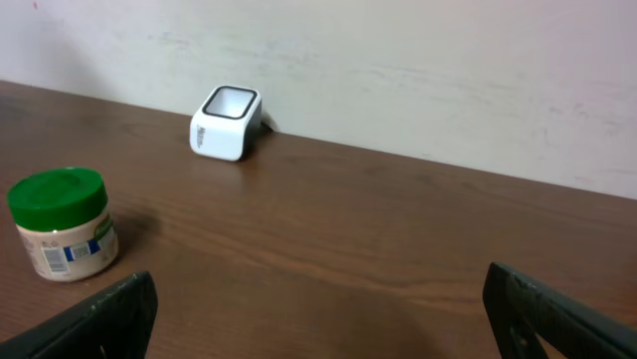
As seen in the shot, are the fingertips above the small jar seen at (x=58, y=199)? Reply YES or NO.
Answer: NO
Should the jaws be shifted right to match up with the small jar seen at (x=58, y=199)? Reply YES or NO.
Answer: NO
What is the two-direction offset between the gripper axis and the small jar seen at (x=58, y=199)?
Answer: left 20.5 centimetres; down 5.0 centimetres
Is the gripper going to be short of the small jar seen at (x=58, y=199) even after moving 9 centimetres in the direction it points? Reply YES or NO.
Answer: YES
